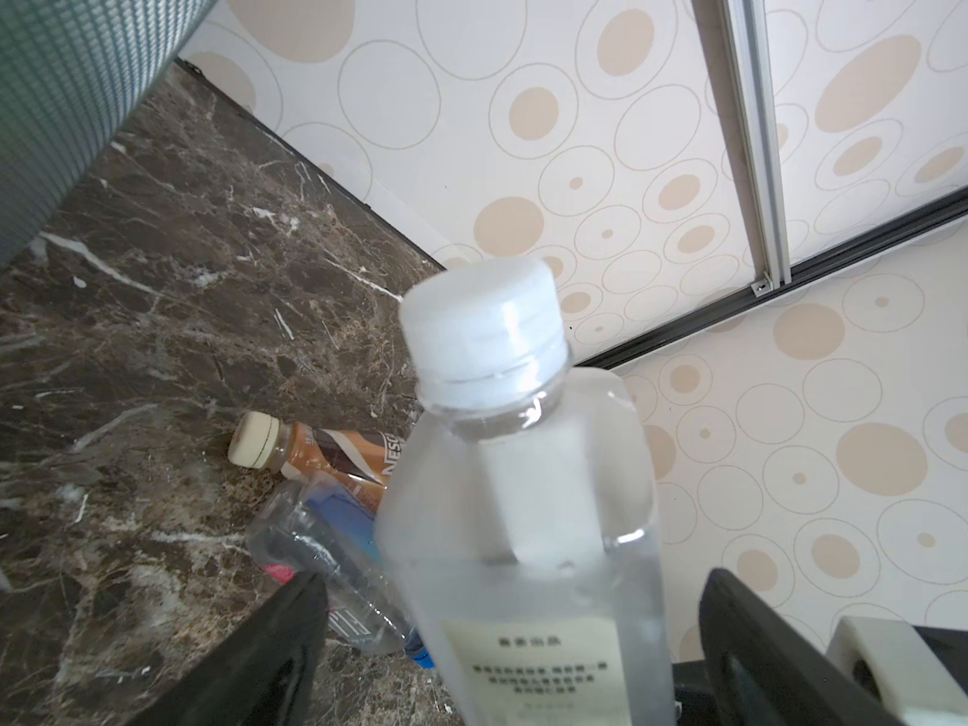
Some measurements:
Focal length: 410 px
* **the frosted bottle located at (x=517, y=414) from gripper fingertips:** 0.048 meters
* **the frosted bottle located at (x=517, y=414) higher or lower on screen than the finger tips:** higher
